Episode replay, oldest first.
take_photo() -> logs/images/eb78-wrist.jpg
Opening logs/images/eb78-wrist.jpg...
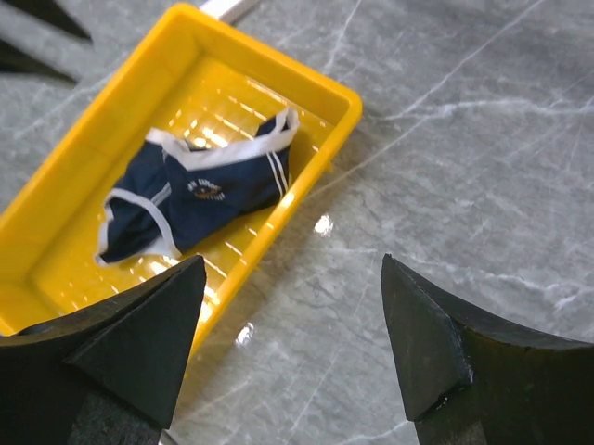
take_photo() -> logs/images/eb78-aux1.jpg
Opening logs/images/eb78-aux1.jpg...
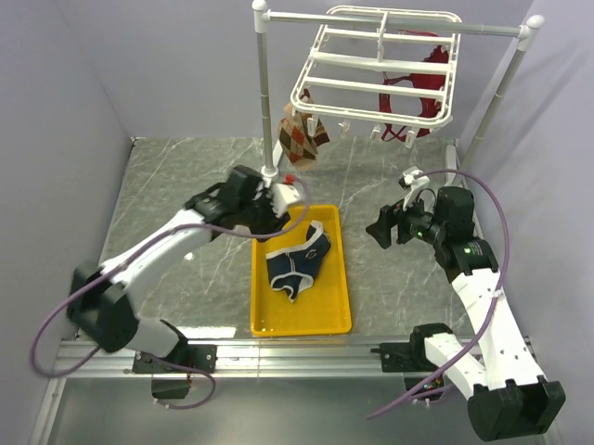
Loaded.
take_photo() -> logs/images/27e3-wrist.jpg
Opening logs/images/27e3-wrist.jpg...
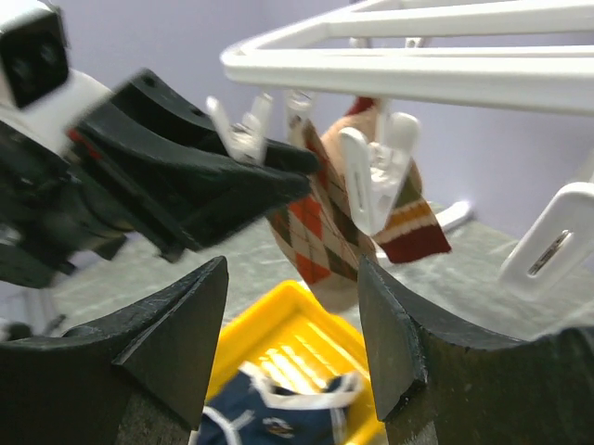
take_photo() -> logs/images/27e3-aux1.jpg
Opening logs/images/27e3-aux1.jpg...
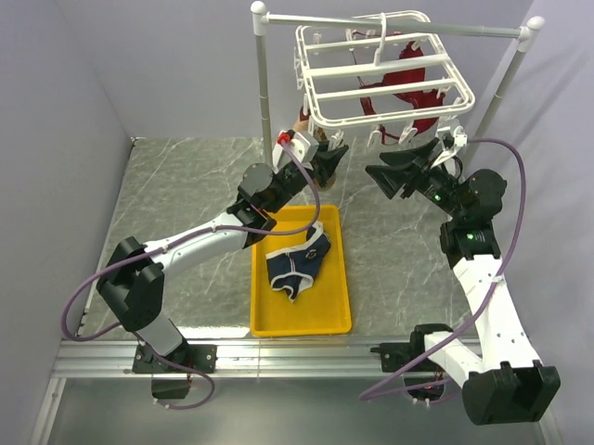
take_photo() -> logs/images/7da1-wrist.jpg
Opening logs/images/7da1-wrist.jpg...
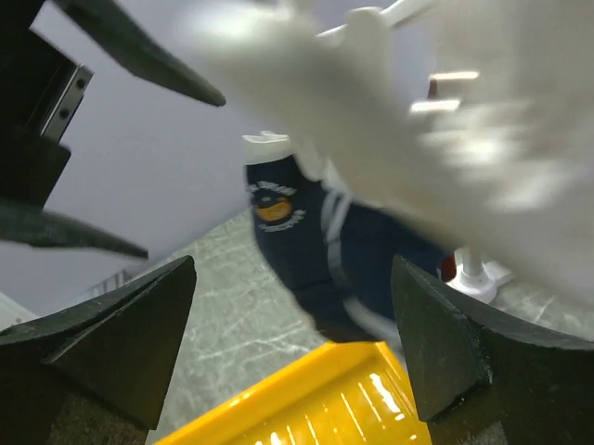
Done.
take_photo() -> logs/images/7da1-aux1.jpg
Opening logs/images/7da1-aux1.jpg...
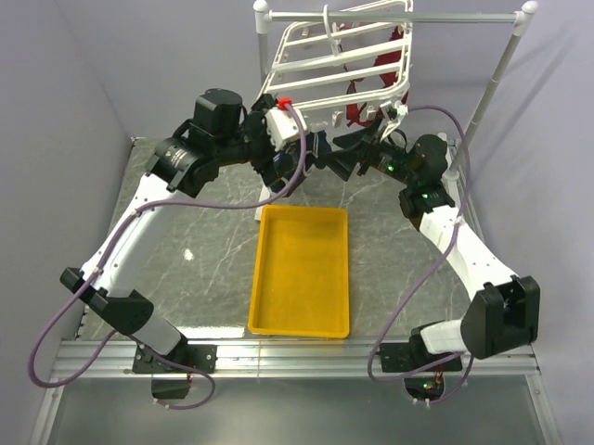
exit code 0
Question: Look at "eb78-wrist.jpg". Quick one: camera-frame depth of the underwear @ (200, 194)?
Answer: 14in

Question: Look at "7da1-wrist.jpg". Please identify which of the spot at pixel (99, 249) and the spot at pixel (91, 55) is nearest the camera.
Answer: the spot at pixel (99, 249)

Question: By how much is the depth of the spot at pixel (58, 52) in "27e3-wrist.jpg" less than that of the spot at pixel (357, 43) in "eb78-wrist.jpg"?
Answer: 9in

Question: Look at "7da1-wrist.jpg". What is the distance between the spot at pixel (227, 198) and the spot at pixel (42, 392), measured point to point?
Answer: 32in

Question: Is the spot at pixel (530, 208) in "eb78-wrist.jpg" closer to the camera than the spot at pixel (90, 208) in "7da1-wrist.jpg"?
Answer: yes

